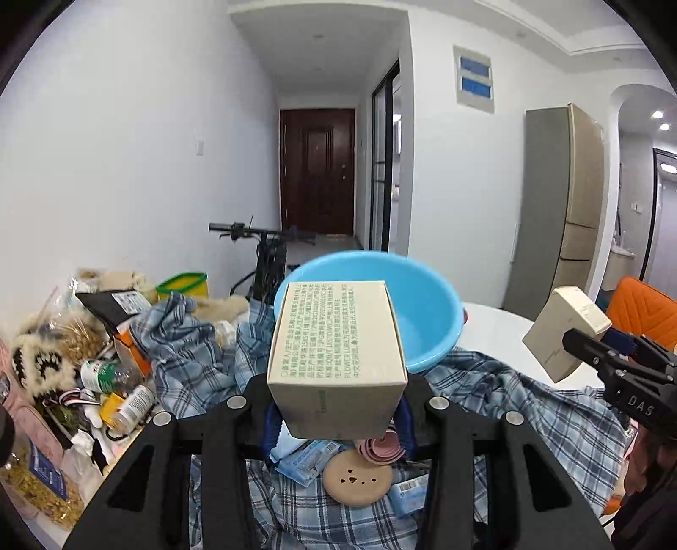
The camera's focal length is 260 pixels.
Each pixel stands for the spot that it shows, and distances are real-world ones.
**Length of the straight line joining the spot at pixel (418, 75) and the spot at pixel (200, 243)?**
1709 millimetres

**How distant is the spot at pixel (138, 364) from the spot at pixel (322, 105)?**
4323 millimetres

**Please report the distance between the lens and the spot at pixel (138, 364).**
333 millimetres

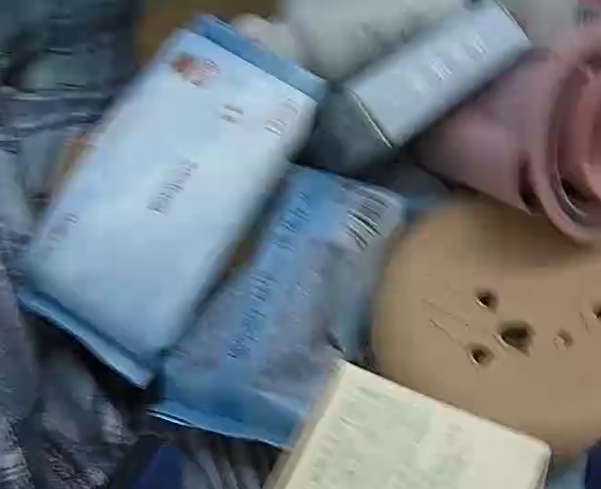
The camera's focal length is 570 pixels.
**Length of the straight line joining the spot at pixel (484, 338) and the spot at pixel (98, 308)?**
93 millimetres

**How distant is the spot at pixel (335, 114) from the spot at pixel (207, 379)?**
73 millimetres

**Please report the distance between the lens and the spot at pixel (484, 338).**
135 millimetres

